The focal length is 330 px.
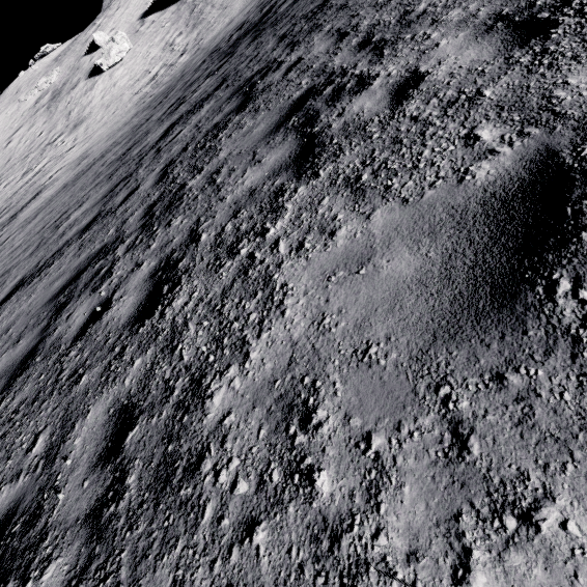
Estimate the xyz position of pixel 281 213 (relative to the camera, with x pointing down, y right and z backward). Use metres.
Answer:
(-0.73, -0.10, -3.06)

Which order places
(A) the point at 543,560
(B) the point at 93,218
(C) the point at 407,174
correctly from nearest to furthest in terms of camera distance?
1. (A) the point at 543,560
2. (C) the point at 407,174
3. (B) the point at 93,218

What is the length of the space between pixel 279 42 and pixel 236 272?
9164 millimetres

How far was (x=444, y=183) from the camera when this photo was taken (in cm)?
215

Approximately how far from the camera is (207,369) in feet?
7.23

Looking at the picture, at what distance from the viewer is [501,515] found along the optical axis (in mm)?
1010

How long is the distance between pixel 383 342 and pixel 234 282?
1.46m

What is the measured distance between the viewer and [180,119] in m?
9.82

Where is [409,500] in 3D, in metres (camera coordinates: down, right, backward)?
(0.75, 0.42, -1.17)

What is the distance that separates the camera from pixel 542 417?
3.66 ft

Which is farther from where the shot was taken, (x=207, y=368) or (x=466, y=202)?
(x=207, y=368)

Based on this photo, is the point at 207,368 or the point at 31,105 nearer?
the point at 207,368

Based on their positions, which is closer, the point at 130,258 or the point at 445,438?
the point at 445,438

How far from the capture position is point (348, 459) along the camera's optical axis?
137cm

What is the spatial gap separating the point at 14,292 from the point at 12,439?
17.2 ft

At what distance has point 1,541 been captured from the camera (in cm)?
219

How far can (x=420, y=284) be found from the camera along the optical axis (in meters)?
1.74

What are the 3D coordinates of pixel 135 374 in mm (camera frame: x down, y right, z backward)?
(643, -1237, -2622)

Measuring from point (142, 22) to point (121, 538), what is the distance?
4524 cm

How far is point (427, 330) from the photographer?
1552 millimetres

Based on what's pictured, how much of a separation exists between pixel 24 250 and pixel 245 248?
10.1 m

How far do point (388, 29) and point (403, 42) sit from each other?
0.92 metres

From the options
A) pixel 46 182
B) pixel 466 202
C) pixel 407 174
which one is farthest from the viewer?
pixel 46 182
